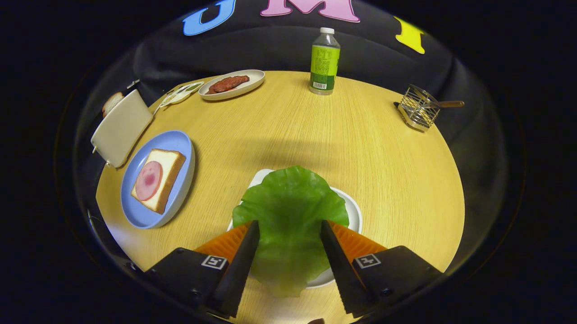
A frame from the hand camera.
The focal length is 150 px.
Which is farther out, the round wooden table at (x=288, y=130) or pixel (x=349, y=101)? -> pixel (x=349, y=101)
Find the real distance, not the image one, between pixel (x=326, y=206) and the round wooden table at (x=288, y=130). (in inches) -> 6.3
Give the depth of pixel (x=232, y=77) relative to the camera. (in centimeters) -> 35.2
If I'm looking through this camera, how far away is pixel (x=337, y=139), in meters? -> 0.234
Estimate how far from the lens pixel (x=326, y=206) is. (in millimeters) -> 149
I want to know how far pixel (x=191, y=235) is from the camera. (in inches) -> 5.9
